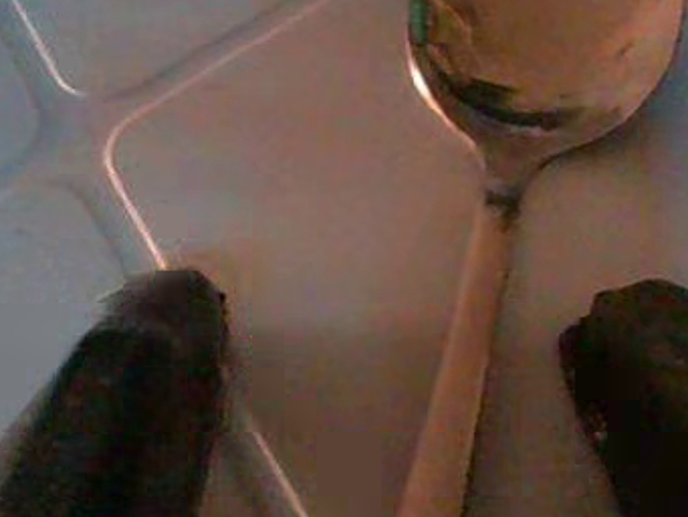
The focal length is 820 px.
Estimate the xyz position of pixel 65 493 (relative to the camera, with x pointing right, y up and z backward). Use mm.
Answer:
(-22, -18, -62)

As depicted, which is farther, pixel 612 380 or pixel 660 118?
pixel 660 118

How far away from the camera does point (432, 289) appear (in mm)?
108

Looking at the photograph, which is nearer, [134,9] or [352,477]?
[352,477]

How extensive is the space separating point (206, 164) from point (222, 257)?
1.6 centimetres

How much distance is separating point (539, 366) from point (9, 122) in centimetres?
8.7

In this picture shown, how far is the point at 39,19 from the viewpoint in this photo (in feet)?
0.45

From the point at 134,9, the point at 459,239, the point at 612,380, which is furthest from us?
the point at 134,9

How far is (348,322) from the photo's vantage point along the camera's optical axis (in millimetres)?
106

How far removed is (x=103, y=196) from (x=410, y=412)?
5.4 centimetres

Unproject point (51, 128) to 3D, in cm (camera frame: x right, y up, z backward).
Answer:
(-4.6, 2.0, -12.5)

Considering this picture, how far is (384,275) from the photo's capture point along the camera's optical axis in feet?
0.36

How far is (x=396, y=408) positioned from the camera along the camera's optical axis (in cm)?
9.9

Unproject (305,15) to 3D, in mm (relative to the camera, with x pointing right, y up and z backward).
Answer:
(-7, 40, -135)

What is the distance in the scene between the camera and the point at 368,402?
100 mm

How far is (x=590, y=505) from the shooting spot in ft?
0.30

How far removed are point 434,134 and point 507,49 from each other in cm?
1.6

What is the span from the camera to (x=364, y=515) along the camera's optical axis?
0.301 ft

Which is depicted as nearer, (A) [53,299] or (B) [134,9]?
(A) [53,299]

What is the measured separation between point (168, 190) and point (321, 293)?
0.094 feet

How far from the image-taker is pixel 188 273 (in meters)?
0.11

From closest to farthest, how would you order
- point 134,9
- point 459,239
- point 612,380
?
point 612,380
point 459,239
point 134,9

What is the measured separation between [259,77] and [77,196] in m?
0.03
